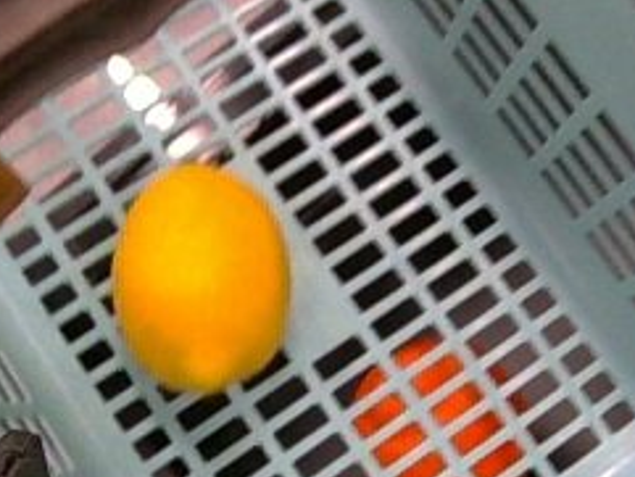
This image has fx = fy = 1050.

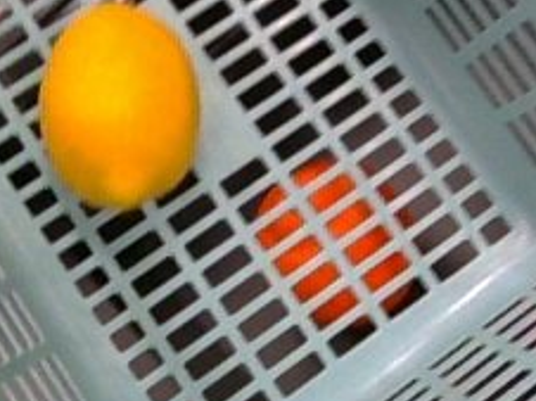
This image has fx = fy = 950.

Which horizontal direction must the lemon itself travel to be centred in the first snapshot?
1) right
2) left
1) right

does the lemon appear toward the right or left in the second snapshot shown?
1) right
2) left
2) left

